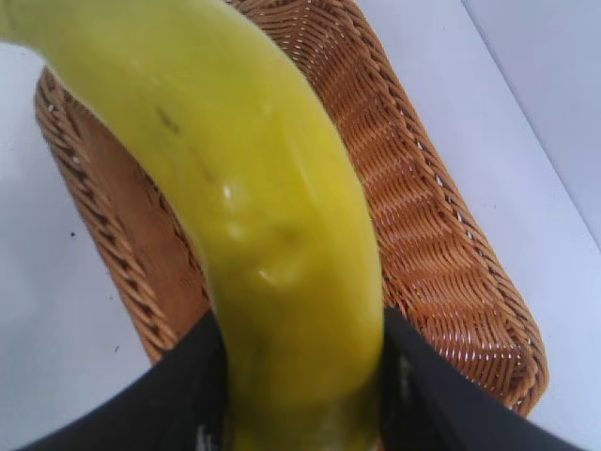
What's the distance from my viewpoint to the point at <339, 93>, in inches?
~12.3 inches.

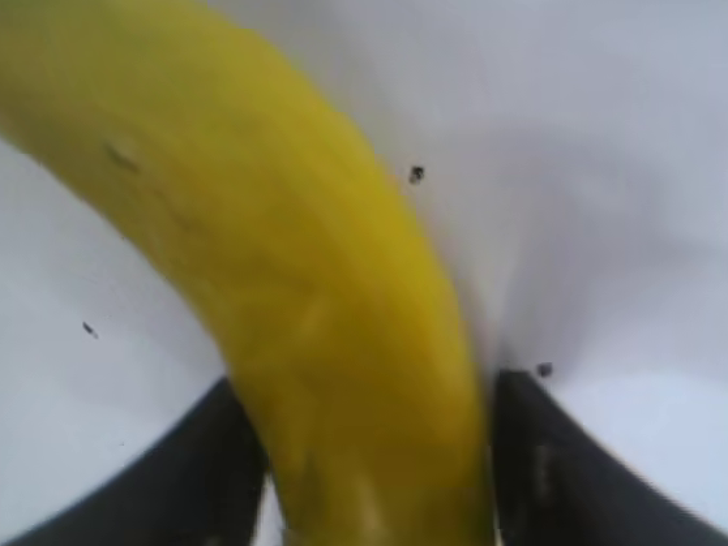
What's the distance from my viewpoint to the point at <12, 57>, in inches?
~3.7 inches.

